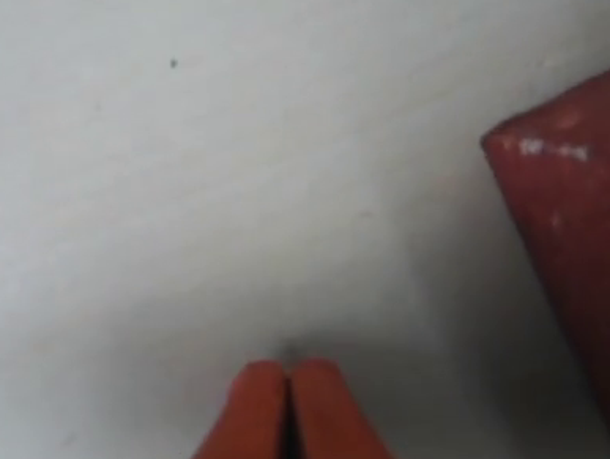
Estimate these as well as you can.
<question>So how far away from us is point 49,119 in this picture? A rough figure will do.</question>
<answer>Approximately 0.12 metres.</answer>
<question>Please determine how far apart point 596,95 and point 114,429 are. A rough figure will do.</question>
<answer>Close to 0.09 metres.</answer>
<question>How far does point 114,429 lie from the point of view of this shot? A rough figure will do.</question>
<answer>Around 0.13 metres.</answer>
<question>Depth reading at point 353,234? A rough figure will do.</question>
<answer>Somewhere near 0.13 metres.</answer>
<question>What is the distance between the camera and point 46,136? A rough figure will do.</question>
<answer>Roughly 0.12 metres.</answer>
